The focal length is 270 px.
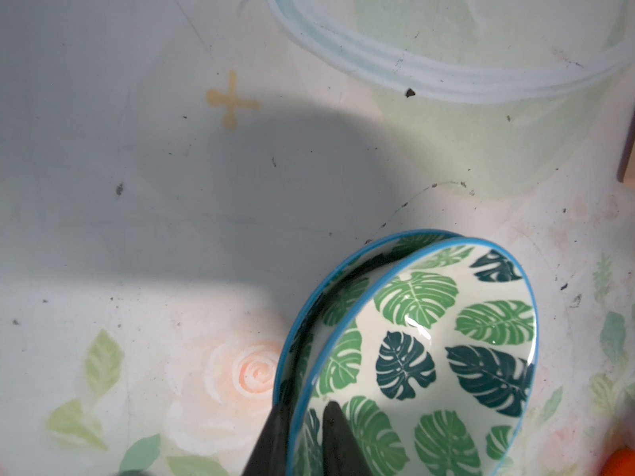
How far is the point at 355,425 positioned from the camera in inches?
5.39

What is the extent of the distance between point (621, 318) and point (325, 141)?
305 millimetres

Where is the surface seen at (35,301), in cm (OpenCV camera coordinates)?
(-12.6, 2.6, 11.3)

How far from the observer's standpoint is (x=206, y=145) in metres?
0.125

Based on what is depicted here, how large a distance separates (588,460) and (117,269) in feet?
1.436

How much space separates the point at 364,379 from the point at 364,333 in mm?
24

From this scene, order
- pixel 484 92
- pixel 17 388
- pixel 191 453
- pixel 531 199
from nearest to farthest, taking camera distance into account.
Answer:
1. pixel 17 388
2. pixel 191 453
3. pixel 484 92
4. pixel 531 199

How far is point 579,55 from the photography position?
18.2cm

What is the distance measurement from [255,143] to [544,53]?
185 mm

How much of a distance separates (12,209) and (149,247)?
5.2cm

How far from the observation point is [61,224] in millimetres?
112

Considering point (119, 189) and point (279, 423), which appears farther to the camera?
point (119, 189)

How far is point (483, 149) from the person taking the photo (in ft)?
0.562

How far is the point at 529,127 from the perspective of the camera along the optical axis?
180mm

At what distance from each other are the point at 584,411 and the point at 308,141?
33.9 cm

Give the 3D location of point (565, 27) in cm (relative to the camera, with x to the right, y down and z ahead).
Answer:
(15.2, -12.0, 17.6)

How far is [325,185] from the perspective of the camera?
144 millimetres

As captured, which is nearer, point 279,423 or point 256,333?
point 279,423

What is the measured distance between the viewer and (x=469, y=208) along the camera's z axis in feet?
0.573

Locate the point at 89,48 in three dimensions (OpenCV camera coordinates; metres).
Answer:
(-0.092, -0.071, 0.108)

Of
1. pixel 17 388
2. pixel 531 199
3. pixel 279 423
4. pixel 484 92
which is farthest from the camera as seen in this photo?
pixel 531 199

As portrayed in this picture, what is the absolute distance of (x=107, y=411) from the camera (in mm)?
127
